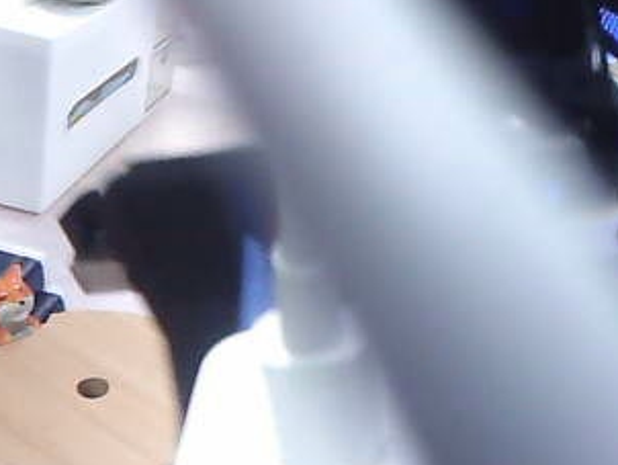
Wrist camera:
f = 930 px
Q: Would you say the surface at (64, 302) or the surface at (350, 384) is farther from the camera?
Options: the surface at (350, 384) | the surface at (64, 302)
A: the surface at (64, 302)
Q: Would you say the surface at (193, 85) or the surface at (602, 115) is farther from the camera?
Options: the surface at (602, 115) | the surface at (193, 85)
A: the surface at (193, 85)
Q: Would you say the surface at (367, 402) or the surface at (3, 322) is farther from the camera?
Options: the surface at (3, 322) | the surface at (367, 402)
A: the surface at (3, 322)
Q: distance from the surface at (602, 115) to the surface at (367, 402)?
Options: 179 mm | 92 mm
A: 92 mm
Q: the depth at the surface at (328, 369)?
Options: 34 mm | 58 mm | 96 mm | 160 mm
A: 96 mm
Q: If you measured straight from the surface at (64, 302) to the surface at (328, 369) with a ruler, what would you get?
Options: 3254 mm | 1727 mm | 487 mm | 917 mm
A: 487 mm
